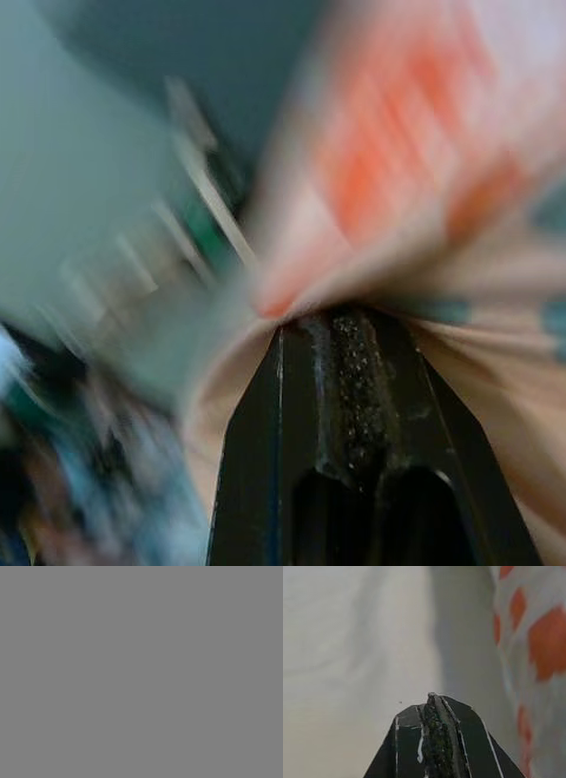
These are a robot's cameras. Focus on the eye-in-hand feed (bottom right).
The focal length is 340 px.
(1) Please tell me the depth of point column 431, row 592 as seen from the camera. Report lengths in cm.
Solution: 29.2 cm.
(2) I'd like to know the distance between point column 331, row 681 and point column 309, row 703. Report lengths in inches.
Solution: 0.9 in.
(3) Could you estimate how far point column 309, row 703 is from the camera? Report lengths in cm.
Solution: 23.9 cm.
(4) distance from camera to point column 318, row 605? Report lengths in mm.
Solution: 298 mm.
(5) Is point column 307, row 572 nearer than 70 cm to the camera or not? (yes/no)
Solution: Yes.
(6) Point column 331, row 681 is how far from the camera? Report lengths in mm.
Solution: 248 mm.
